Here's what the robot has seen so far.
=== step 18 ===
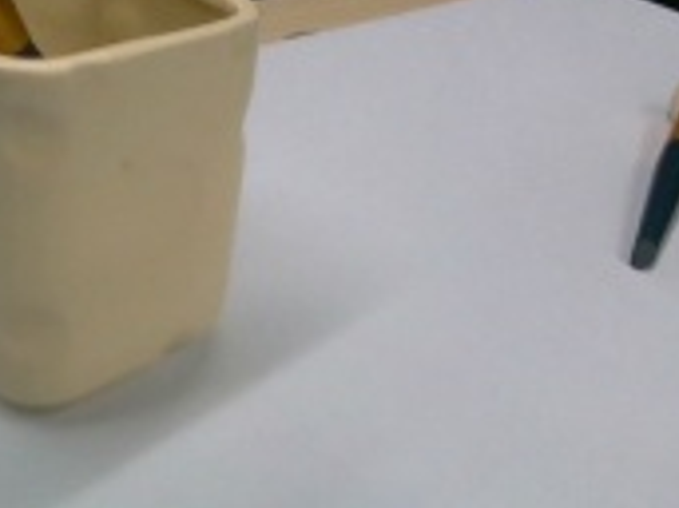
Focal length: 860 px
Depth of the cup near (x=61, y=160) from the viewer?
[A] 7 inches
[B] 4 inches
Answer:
[A] 7 inches
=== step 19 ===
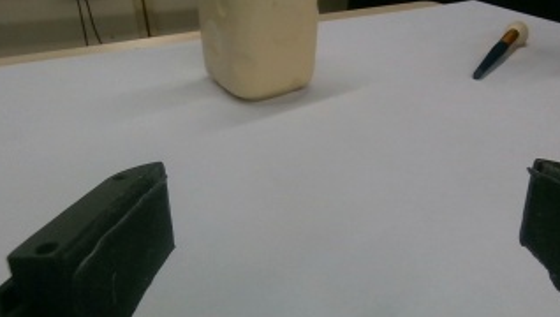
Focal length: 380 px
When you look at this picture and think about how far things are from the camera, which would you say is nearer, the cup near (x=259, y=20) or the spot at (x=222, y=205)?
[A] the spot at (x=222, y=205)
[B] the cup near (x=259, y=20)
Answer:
[A] the spot at (x=222, y=205)
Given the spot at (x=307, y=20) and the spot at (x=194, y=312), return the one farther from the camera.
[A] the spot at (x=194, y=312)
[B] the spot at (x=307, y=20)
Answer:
[B] the spot at (x=307, y=20)
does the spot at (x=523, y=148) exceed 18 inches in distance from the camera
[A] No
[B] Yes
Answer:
[A] No
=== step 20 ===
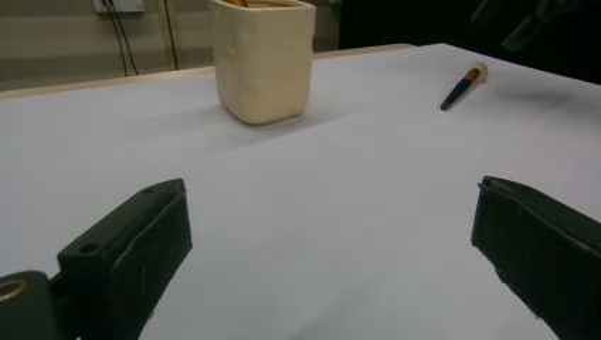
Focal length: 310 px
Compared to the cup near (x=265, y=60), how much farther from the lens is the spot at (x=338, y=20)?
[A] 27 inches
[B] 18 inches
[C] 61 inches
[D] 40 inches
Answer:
[C] 61 inches
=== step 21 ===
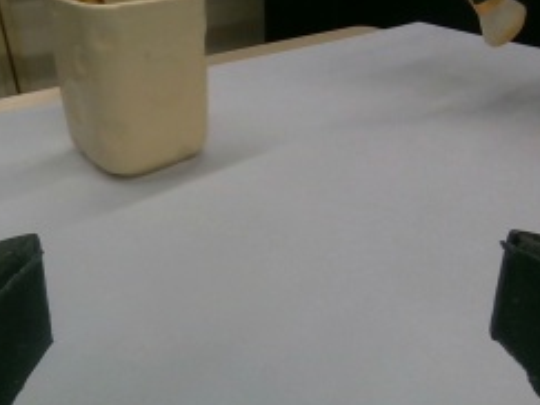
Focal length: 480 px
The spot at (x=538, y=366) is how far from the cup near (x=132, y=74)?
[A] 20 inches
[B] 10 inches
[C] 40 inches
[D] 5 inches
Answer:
[B] 10 inches
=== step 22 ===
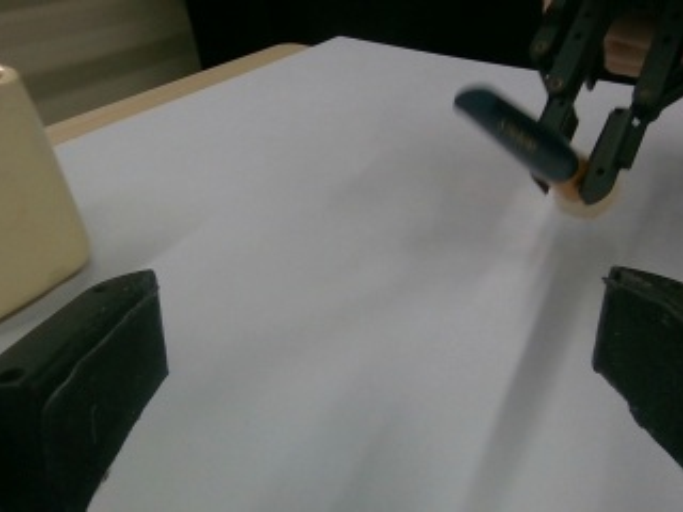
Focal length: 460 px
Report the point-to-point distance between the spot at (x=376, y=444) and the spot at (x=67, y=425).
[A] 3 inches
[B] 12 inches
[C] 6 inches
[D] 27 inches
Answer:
[C] 6 inches
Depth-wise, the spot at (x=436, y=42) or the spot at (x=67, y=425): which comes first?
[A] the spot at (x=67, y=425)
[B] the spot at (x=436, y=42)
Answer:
[A] the spot at (x=67, y=425)
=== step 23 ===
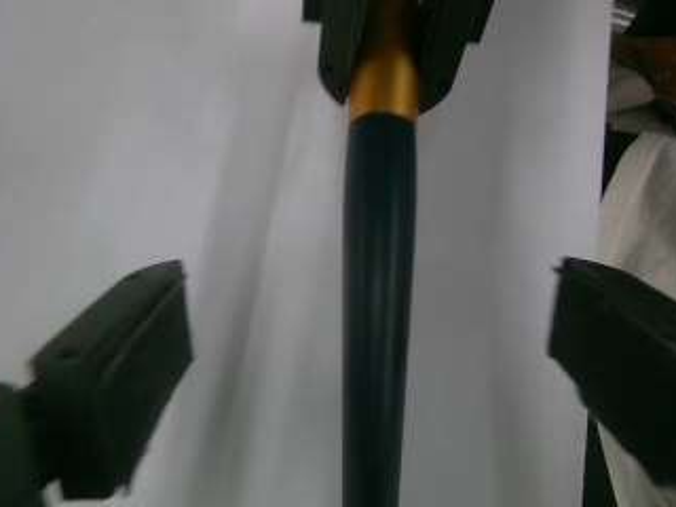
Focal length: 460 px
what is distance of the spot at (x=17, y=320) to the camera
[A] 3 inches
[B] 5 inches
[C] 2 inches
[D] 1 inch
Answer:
[B] 5 inches
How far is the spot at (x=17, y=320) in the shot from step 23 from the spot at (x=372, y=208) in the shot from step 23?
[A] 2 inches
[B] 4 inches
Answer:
[B] 4 inches
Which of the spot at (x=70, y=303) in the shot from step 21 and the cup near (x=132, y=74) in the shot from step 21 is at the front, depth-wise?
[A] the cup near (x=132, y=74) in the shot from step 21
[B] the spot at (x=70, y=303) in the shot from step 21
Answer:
[B] the spot at (x=70, y=303) in the shot from step 21
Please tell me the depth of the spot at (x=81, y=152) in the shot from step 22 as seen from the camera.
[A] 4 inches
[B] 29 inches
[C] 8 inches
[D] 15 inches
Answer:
[D] 15 inches
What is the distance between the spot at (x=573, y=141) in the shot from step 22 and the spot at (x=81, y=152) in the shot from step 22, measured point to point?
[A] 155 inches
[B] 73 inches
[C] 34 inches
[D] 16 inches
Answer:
[D] 16 inches
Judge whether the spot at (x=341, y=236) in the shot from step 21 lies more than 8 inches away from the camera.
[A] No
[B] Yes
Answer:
[B] Yes
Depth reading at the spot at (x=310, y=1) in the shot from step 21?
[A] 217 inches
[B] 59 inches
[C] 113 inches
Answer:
[B] 59 inches
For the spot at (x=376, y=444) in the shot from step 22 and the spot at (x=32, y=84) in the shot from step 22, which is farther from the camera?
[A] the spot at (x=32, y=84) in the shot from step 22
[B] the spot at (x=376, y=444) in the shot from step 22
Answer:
[A] the spot at (x=32, y=84) in the shot from step 22
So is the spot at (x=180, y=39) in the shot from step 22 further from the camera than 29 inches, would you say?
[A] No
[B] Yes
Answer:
[B] Yes
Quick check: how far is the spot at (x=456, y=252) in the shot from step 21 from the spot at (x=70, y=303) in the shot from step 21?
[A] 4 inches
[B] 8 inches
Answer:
[B] 8 inches
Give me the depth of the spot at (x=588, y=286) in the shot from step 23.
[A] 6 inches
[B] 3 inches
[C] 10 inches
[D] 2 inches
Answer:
[B] 3 inches
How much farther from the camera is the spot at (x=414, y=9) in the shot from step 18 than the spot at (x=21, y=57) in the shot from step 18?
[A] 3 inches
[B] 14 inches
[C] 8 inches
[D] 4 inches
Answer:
[B] 14 inches
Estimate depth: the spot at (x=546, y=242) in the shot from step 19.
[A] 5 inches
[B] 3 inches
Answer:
[B] 3 inches
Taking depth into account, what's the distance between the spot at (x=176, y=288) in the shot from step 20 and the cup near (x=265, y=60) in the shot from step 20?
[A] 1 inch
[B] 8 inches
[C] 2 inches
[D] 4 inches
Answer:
[B] 8 inches
